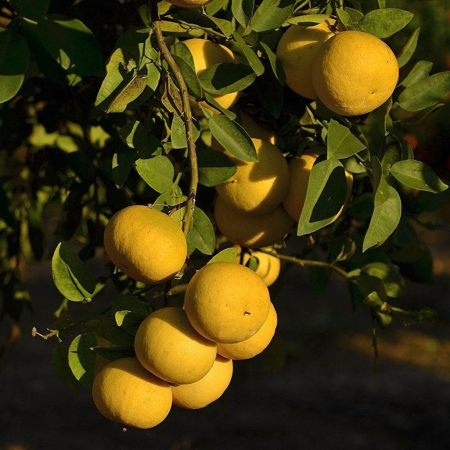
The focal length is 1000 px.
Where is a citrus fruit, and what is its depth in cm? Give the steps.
Location: (226, 302)
Endpoints: (186, 289), (267, 313)
Size in the image = √((267 - 186)² + (313 - 289)²) = 84 px
Real size ≈ 9.9 cm
Distance = focal length × real size / size in the image = 1000 × 9.9 / 84 = 117.9 cm
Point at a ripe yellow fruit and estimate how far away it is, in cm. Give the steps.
Location: (354, 73)
Endpoints: (314, 86), (395, 58)
Size in the image = √((395 - 314)² + (86 - 58)²) = 86 px
Real size ≈ 10.7 cm
Distance = focal length × real size / size in the image = 1000 × 10.7 / 86 = 124.4 cm
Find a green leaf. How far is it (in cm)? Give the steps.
Location: (323, 196)
Endpoints: (307, 233), (336, 158)
Size in the image = √((336 - 307)² + (233 - 158)²) = 80 px
Real size ≈ 10.1 cm
Distance = focal length × real size / size in the image = 1000 × 10.1 / 80 = 126.2 cm
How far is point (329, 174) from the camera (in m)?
1.24
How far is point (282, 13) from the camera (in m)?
1.30
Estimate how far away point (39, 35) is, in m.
1.40
